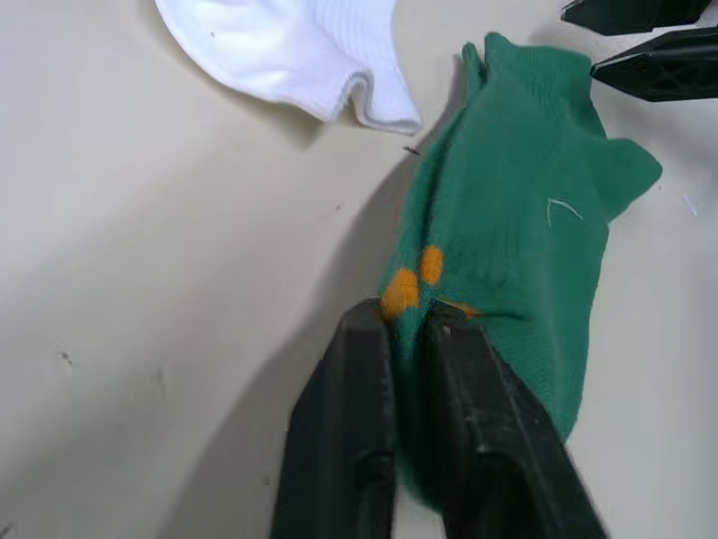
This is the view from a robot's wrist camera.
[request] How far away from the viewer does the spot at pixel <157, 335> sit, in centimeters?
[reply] I'd say 9.5 cm.
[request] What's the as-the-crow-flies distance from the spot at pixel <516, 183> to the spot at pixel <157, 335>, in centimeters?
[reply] Somewhere around 12.1 cm.
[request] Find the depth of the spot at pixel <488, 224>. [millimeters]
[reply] It's 131 mm away.
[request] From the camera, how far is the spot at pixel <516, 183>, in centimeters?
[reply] Roughly 15.2 cm.
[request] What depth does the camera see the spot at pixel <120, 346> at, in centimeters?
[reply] It's 9.1 cm away.
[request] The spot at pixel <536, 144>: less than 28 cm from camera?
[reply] yep
